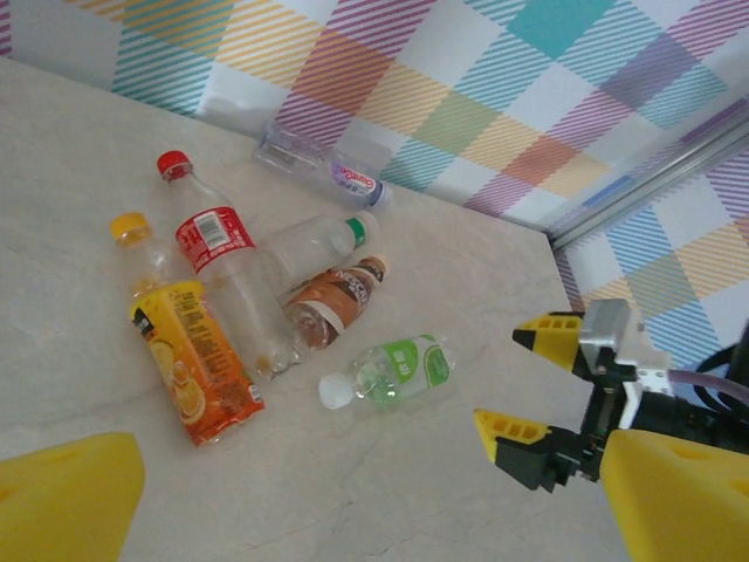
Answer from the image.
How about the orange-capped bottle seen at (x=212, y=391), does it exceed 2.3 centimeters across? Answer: yes
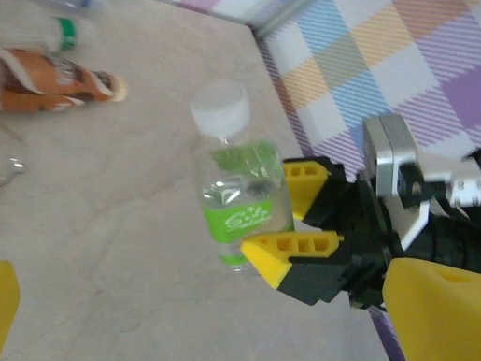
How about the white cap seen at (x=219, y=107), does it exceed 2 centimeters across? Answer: yes
